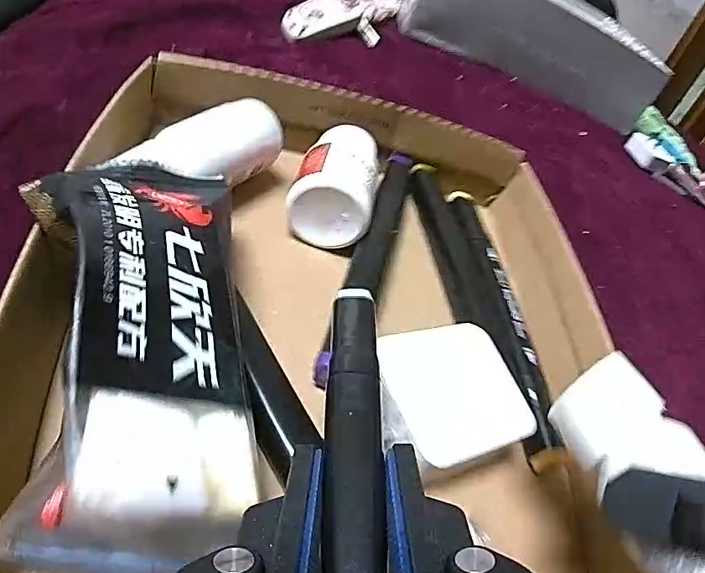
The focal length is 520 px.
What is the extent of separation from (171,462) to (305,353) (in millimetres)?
78

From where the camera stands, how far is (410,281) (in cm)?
21.3

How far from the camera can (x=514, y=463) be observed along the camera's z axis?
0.172 meters

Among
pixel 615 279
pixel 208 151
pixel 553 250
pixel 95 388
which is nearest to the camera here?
pixel 95 388

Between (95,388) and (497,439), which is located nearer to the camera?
(95,388)

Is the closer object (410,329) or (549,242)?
(410,329)

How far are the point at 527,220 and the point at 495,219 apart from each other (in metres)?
0.026

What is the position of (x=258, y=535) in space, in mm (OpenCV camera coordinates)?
(-17, 45, 84)

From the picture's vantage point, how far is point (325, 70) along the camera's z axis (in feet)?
1.086

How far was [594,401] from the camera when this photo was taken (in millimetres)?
124

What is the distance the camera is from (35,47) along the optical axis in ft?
0.762

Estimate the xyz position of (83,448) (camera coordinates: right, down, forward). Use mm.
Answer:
(-52, 30, 86)

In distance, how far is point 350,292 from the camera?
0.146m

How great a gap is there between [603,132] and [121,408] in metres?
0.528

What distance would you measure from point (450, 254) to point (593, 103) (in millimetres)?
387

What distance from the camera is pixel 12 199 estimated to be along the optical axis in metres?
0.166

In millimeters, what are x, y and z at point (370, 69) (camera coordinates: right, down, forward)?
(13, -161, 356)

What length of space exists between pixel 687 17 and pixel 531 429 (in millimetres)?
2086

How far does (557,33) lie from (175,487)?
0.494 m

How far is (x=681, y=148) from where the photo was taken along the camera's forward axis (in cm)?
55.4

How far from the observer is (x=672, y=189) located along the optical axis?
1.559 feet

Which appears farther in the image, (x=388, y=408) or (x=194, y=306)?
(x=388, y=408)

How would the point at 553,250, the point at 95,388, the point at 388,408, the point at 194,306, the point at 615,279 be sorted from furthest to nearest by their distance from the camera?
1. the point at 615,279
2. the point at 553,250
3. the point at 388,408
4. the point at 194,306
5. the point at 95,388
